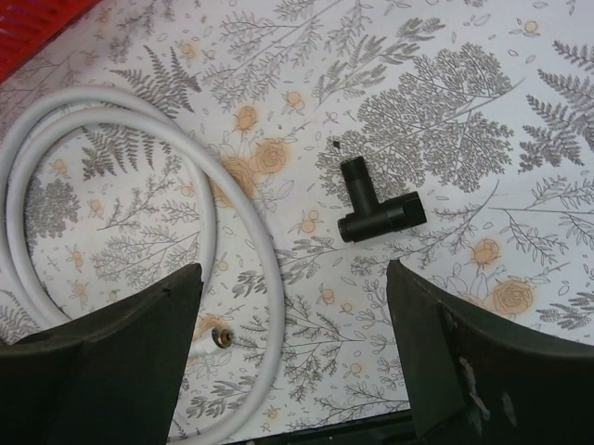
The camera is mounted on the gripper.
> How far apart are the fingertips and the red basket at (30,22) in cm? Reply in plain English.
The fingertips are 34.9 cm from the red basket.
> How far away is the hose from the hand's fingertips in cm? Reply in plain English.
The hose is 37.5 cm away.
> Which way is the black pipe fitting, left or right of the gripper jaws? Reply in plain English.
right
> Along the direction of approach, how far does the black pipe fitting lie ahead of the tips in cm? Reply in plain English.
Still 9.6 cm.
